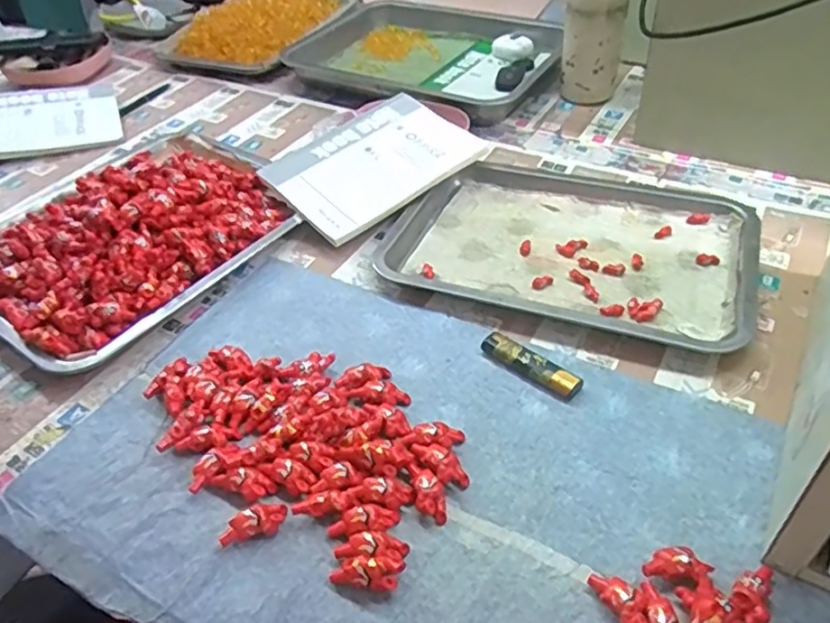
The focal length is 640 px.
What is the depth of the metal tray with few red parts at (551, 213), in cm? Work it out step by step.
Edges: (398, 218), (759, 282)
Actual size ≈ 34.4 cm
Size in pixels = √((759 - 398)² + (282 - 218)²) = 367 px
Distance = focal length · actual size / size in pixels = 640 · 34.4 / 367 = 60.0 cm
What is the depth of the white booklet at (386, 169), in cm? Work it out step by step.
Edges: (258, 172), (487, 145)
Actual size ≈ 24.2 cm
Size in pixels = √((487 - 258)² + (172 - 145)²) = 231 px
Distance = focal length · actual size / size in pixels = 640 · 24.2 / 231 = 67.0 cm
